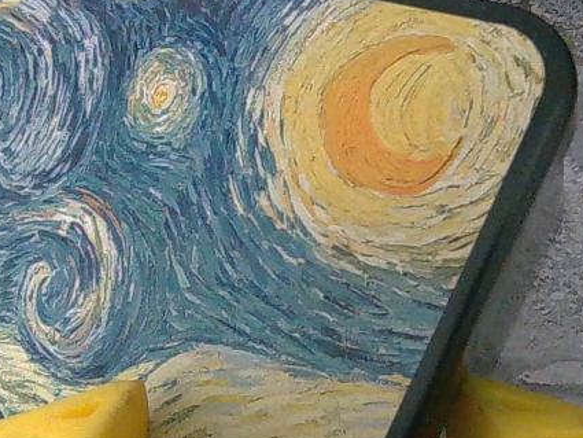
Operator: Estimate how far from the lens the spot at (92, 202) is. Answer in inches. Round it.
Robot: 4
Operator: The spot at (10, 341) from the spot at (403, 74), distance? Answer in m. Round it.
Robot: 0.10
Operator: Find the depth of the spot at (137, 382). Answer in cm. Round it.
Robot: 9
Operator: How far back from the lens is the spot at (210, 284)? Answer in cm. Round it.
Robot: 10
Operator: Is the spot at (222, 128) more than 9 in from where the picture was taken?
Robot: no
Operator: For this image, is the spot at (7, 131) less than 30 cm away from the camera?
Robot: yes
